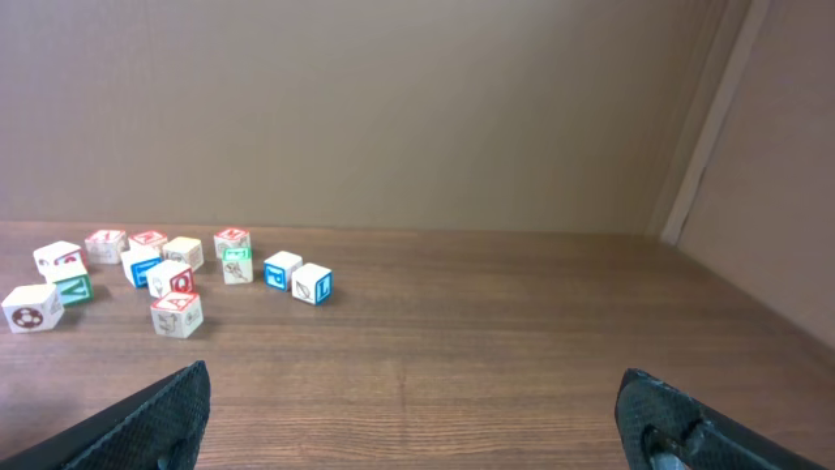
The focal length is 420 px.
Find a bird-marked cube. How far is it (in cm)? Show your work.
Position in the image: (282, 263)
Edges: (275, 288), (287, 252)
Apparent size = √((287 - 275)² + (288 - 252)²) = 38 px
True size ≈ 4.2 cm
Depth = focal length × true size / apparent size = 420 × 4.2 / 38 = 46.4 cm
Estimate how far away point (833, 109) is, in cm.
47.5
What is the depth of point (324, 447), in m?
0.296
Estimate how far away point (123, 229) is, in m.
0.570
